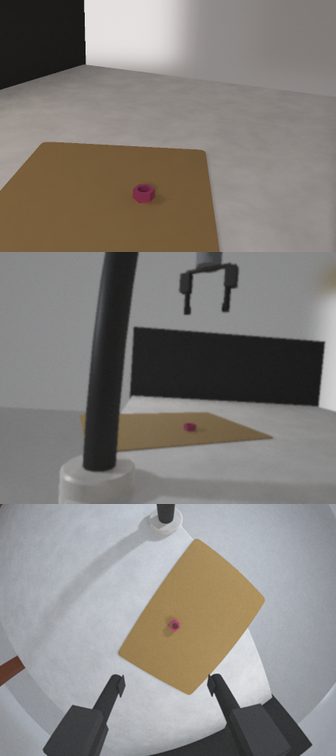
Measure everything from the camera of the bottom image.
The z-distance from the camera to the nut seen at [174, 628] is 38.7 cm.
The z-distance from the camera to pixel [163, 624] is 39.4 cm.
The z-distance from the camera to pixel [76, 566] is 34.4 cm.
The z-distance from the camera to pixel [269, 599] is 127.7 cm.
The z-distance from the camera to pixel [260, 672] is 44.9 cm.
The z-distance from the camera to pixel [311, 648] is 146.4 cm.
